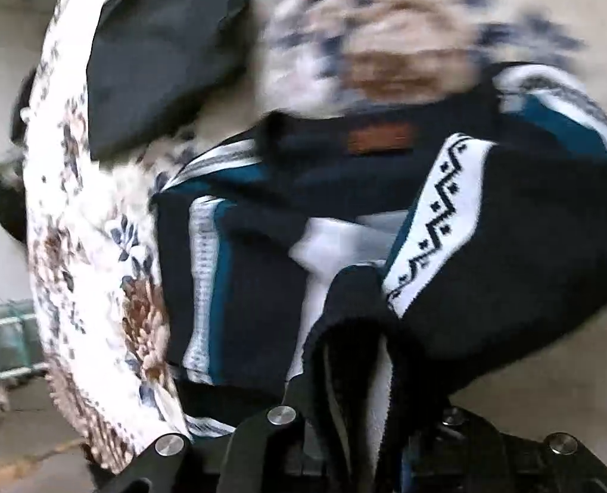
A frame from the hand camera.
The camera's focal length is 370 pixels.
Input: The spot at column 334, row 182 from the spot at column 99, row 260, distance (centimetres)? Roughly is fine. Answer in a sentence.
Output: The spot at column 334, row 182 and the spot at column 99, row 260 are 42 centimetres apart.
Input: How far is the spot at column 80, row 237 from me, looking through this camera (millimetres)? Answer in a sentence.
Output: The distance from the camera to the spot at column 80, row 237 is 545 millimetres.
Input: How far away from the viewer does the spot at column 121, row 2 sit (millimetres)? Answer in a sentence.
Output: Along the camera's viewing axis, the spot at column 121, row 2 is 388 millimetres out.
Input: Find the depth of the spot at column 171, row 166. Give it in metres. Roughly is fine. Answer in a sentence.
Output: From where the picture was taken, the spot at column 171, row 166 is about 0.39 metres away.
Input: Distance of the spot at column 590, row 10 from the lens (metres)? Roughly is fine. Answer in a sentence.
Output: The spot at column 590, row 10 appears at a camera distance of 0.15 metres.
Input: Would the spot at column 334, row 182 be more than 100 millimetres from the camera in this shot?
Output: Yes
